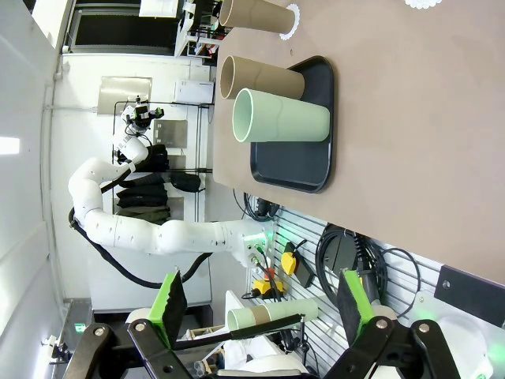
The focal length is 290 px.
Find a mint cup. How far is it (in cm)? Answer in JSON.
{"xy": [265, 118], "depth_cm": 42.0}
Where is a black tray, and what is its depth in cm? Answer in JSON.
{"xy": [298, 166], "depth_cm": 58.9}
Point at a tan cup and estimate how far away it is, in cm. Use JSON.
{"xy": [241, 73], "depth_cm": 48.2}
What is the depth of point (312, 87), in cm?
52.6
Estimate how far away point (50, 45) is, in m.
2.846
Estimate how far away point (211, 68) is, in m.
4.201
